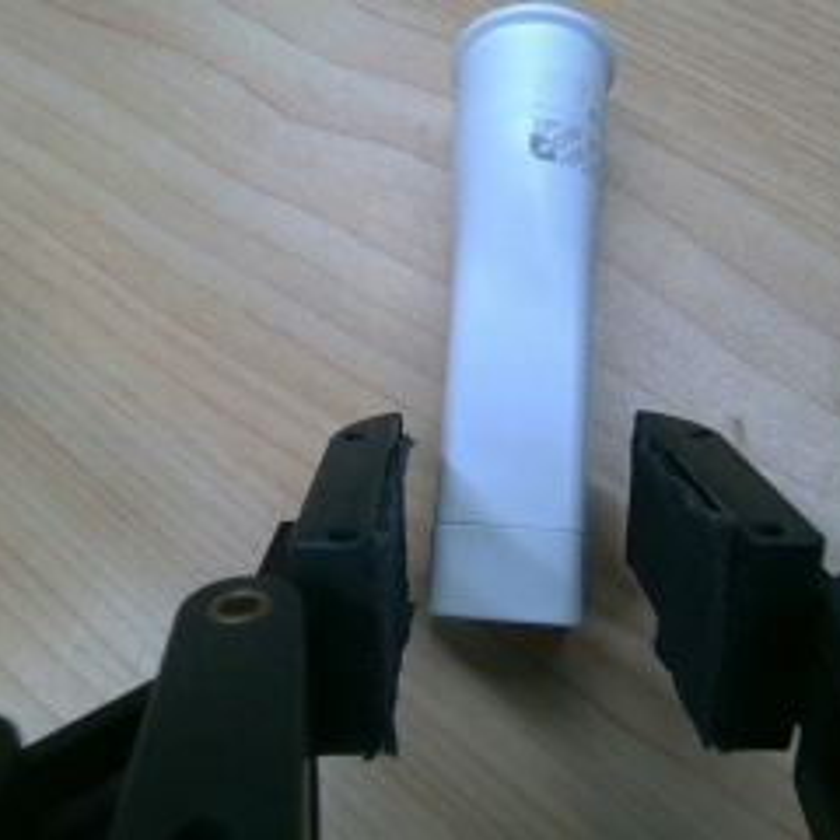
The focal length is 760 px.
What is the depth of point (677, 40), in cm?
14.2
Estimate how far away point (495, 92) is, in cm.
11.1
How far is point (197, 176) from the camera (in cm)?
13.6
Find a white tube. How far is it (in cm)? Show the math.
Location: (533, 54)
Edges: (454, 310), (587, 316)
Size in pixels = √((587 − 454)² + (316 − 310)²) = 133 px
Actual size ≈ 1.8 cm
Depth = focal length × actual size / size in pixels = 760 × 1.8 / 133 = 10.3 cm
